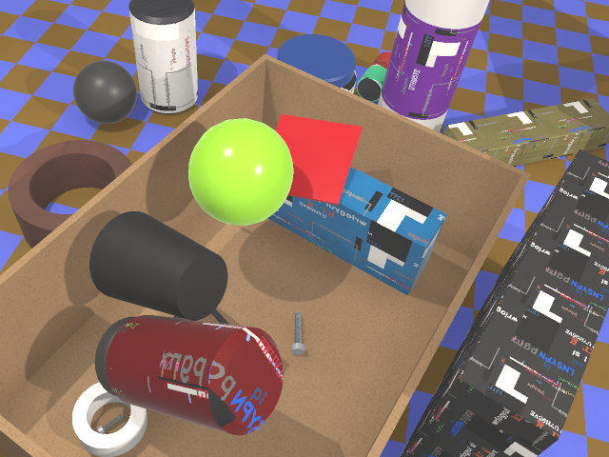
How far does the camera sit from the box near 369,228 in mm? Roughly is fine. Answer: 495
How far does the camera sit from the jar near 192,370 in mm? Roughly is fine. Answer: 344
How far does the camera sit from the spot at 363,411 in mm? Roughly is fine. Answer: 472
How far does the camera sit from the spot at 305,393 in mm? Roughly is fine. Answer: 476
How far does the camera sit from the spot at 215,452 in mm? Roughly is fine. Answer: 439
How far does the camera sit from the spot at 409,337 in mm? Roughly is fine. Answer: 519
